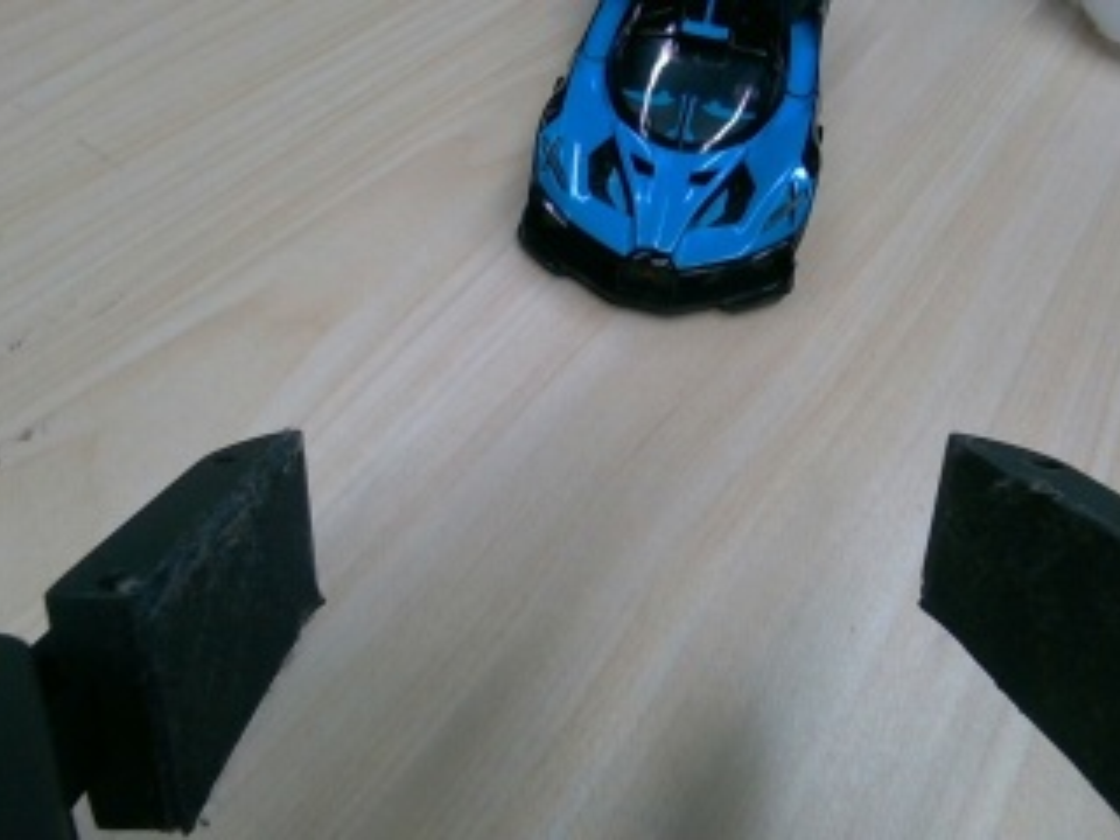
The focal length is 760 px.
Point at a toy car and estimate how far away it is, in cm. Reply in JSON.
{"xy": [677, 148], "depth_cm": 17.9}
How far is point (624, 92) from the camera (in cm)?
18.5
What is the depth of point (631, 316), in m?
0.179
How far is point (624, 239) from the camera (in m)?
0.171
